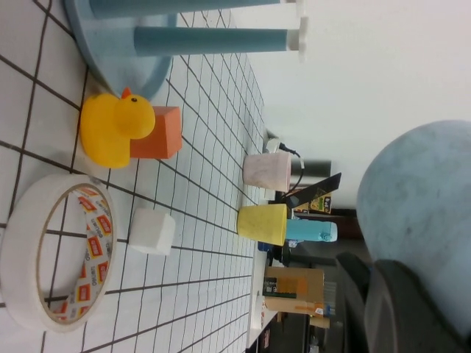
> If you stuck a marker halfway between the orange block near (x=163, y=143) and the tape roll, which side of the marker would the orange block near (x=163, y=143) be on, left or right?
Right.
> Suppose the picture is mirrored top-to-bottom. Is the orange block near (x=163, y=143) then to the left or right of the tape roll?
Right.
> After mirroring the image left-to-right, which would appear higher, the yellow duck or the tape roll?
The yellow duck.
